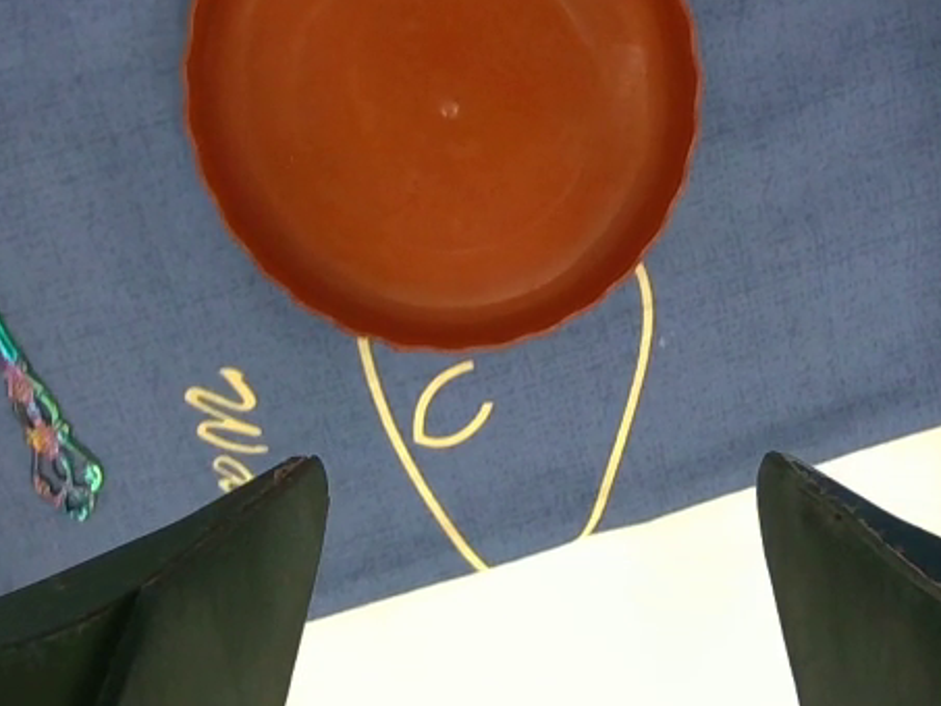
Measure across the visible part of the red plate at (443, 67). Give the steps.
Actual span ≈ 17.3 cm
Opposite edges: (187, 110), (696, 110)
Apparent span = 696 - 187 = 509 px
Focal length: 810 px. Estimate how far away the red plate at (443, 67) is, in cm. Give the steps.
Distance from the camera = focal length * actual span / apparent span = 810 * 17.3 / 509 = 27.5 cm
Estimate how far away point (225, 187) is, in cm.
27.7
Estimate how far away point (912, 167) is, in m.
0.318
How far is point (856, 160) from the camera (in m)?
0.315
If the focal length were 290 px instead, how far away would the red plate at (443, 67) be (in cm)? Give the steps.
Distance from the camera = focal length * actual span / apparent span = 290 * 17.3 / 509 = 9.9 cm
